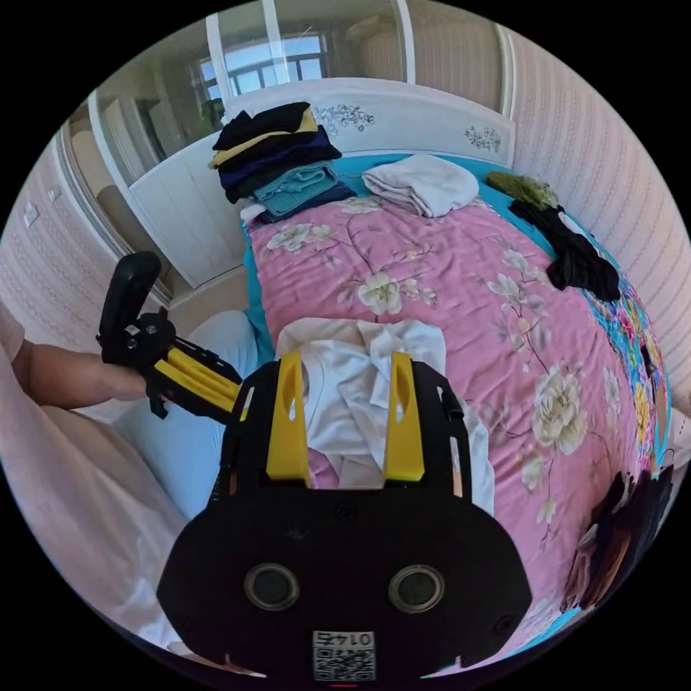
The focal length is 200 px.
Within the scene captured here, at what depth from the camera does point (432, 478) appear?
5.5 cm

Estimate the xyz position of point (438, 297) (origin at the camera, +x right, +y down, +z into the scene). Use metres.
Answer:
(0.223, -0.134, 0.436)

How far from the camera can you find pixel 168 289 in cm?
158.9

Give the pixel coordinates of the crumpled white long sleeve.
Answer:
(353, 389)

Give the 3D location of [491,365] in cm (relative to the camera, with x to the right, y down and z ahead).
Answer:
(31.7, 2.4, 36.7)

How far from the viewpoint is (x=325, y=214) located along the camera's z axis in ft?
2.04

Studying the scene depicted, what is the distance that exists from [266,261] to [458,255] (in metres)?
0.59

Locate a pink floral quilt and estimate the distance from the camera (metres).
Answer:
(446, 288), 0.446 metres

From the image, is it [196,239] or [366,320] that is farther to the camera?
[196,239]

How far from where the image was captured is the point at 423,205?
54.6 centimetres

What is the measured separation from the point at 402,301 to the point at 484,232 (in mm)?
498

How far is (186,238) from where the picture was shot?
3.891ft

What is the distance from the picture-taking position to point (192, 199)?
93.8 cm

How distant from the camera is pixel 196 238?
4.039 ft

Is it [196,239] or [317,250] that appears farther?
[196,239]

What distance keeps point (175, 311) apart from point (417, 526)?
7.622ft

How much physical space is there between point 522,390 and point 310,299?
0.54 metres

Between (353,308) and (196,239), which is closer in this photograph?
(353,308)

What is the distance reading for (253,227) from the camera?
0.70m
